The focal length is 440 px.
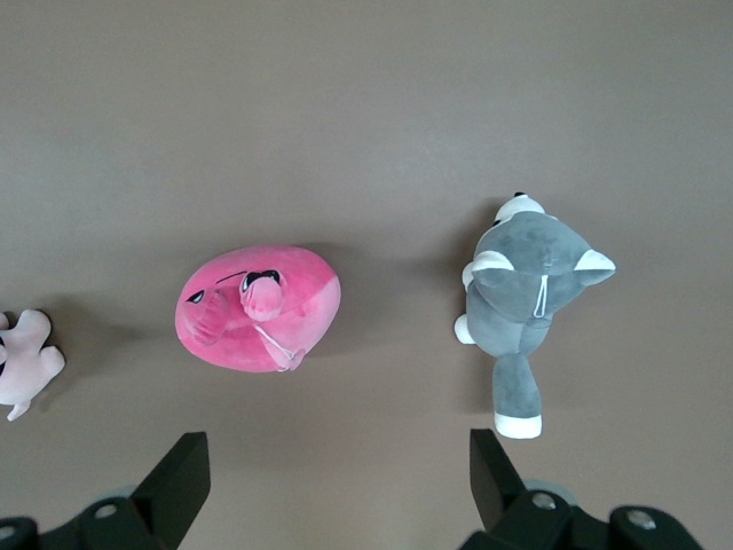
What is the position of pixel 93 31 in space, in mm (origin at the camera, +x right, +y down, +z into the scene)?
(-337, -300, 536)

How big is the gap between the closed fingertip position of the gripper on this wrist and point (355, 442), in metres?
0.50

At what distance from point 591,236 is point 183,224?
0.53 meters

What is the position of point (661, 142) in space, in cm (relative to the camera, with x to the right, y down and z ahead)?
(36.8, -16.9, 55.3)

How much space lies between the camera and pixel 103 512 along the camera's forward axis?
0.10 m

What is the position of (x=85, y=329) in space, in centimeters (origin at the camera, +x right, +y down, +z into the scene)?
(-38.9, 7.2, 60.3)

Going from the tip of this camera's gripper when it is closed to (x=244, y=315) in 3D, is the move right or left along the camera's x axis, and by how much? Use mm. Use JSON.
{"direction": "left", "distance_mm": 110}

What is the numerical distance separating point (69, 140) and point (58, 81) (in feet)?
0.23

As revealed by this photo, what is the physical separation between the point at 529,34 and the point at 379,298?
374mm

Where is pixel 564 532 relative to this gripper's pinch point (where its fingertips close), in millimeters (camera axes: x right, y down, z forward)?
(53, -4, -69)

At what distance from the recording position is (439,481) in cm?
64.0

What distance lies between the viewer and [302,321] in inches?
18.28

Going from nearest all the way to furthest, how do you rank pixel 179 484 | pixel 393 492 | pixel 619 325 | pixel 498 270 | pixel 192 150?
pixel 179 484
pixel 498 270
pixel 192 150
pixel 619 325
pixel 393 492

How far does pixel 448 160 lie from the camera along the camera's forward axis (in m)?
0.56

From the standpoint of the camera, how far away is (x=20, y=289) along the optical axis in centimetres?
59.3

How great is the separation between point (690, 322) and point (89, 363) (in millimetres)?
826

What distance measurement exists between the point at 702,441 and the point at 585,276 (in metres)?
0.41

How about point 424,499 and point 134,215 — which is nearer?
point 134,215

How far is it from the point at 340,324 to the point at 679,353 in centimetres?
46.7

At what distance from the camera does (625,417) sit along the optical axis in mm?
620

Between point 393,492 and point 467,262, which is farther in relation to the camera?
point 393,492

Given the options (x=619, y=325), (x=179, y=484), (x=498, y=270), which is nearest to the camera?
(x=179, y=484)

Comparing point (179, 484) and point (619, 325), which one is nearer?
point (179, 484)

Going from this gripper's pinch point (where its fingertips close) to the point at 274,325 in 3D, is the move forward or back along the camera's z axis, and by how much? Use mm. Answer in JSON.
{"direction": "forward", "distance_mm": 278}

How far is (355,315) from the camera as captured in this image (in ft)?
1.96

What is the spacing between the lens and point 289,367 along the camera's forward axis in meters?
0.48

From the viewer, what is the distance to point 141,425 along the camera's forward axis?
24.73 inches
